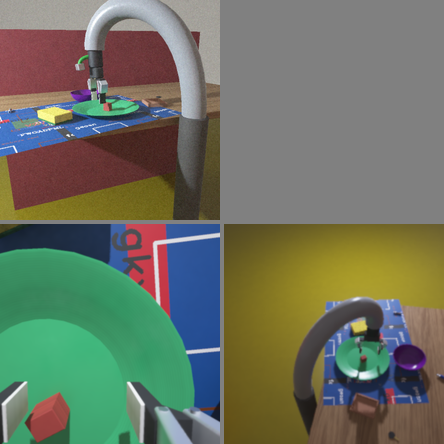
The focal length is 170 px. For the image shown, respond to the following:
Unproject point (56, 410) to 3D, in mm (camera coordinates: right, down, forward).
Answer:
(-44, 62, 134)

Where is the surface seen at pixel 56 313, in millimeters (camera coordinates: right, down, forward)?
(-48, -18, 148)

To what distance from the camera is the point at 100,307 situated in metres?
0.146

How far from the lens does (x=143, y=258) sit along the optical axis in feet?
0.514

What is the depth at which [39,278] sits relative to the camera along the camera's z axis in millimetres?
134

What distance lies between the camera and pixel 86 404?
0.162m

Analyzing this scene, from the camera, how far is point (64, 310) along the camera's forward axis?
148mm

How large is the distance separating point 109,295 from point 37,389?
11.0 centimetres

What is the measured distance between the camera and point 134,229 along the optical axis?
0.153 metres

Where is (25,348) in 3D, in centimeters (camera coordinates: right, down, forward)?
(-7.9, 1.3, 15.0)

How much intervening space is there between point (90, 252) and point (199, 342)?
0.421 ft

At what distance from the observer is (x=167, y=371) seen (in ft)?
0.498

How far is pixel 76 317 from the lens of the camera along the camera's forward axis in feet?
0.493

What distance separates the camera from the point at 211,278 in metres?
0.165
